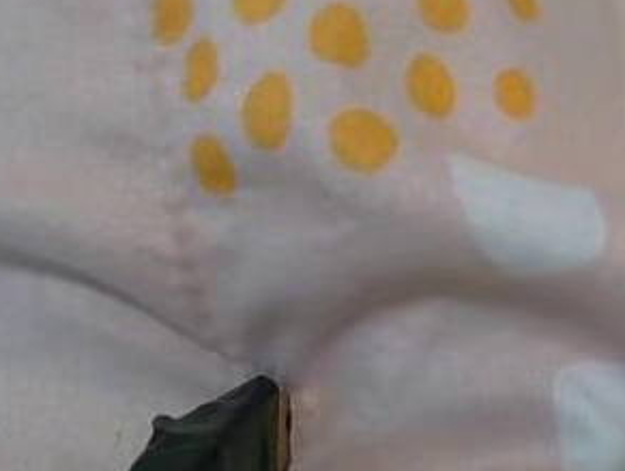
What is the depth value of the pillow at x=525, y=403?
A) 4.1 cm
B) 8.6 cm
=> B
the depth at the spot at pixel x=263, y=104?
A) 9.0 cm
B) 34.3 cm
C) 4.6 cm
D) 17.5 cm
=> A
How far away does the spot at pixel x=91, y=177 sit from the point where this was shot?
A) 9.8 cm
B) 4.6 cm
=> A
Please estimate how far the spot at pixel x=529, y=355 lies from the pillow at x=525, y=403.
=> 0.5 cm
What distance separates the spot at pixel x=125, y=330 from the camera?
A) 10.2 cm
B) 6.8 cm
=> A
